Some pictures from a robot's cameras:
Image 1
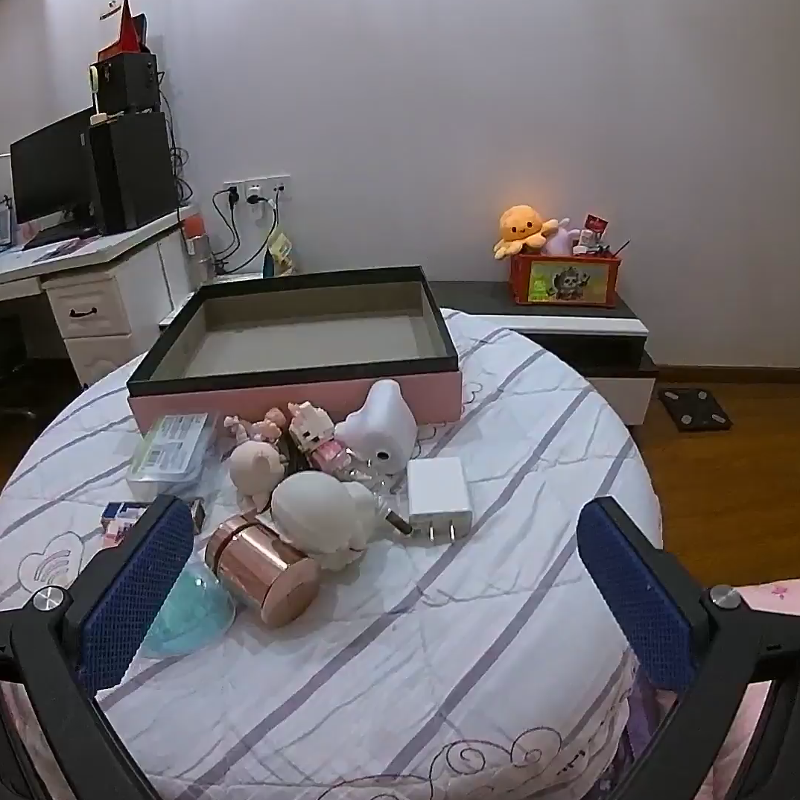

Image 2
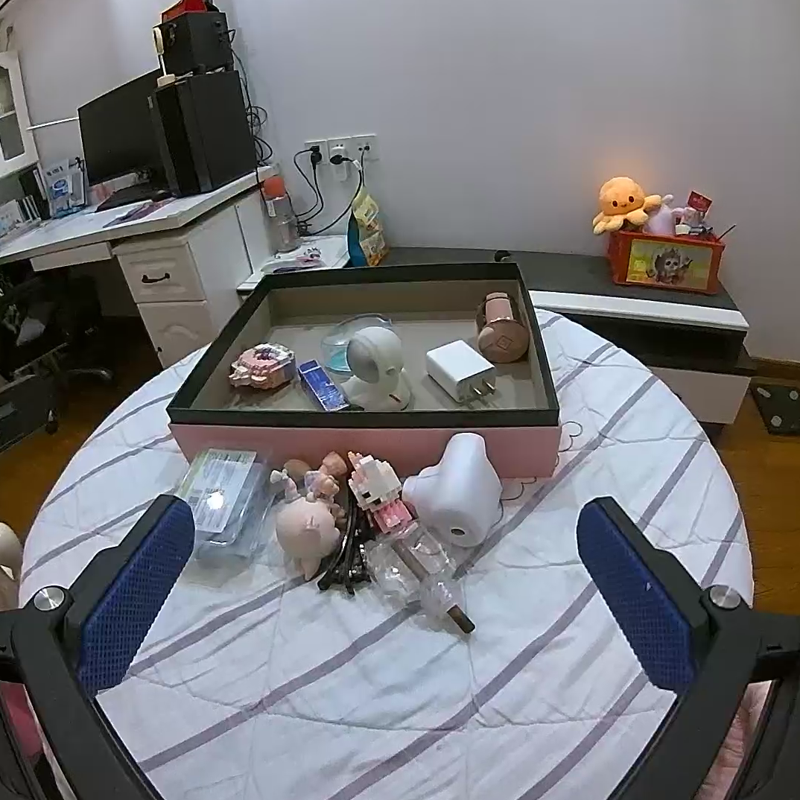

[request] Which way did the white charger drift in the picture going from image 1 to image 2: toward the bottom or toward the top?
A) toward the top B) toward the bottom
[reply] A
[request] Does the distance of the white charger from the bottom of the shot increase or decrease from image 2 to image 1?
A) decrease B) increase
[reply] A
